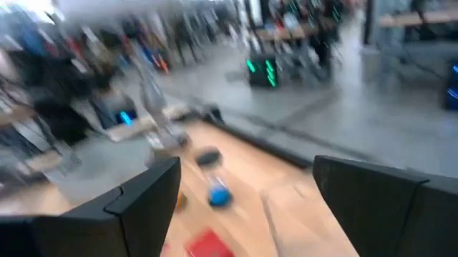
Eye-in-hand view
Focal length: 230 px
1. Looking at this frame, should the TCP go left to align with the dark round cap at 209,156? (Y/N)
Y
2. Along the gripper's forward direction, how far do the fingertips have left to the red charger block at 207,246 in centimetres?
14.3
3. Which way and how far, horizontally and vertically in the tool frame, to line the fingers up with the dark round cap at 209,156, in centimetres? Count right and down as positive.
(-4.2, 12.5)
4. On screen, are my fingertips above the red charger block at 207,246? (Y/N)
Y
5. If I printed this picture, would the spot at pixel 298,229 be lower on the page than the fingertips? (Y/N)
Y
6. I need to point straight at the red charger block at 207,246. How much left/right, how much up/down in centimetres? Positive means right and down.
(-3.8, 20.6)
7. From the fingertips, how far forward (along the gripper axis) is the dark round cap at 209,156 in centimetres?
25.0
